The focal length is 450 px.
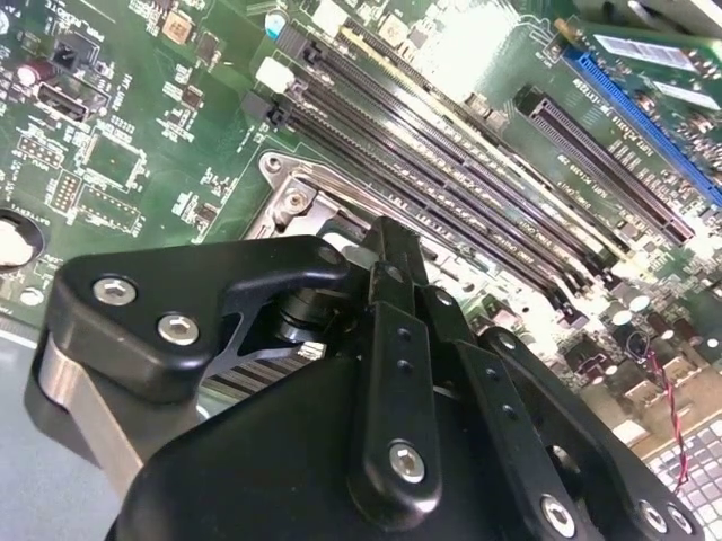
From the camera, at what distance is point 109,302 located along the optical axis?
0.225ft

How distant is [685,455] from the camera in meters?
0.186

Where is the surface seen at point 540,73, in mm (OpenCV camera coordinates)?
(60, -65, 147)

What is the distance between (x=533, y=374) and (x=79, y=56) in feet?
0.516

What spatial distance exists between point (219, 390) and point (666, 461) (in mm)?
211

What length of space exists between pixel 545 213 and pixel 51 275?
0.198 meters

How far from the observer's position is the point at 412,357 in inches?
3.41

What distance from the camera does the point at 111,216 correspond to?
0.165m

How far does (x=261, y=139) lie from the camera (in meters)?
0.153

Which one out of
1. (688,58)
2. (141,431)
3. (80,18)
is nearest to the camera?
(141,431)

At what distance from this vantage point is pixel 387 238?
14.2cm

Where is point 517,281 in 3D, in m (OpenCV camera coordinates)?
(0.068, 0.006, 0.193)

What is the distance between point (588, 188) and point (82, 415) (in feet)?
0.575

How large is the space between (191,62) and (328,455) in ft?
0.417

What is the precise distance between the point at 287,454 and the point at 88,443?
34 mm

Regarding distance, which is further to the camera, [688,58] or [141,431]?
[688,58]

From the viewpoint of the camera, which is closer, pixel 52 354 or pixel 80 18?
pixel 52 354

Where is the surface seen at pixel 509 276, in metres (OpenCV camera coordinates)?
(0.064, 0.004, 0.191)

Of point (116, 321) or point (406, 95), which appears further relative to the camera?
point (406, 95)

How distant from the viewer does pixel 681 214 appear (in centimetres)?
18.0

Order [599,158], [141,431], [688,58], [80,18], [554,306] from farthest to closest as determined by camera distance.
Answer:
[554,306], [599,158], [80,18], [688,58], [141,431]

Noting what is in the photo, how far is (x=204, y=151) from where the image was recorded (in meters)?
0.154

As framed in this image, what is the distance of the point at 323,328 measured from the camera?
0.112 metres
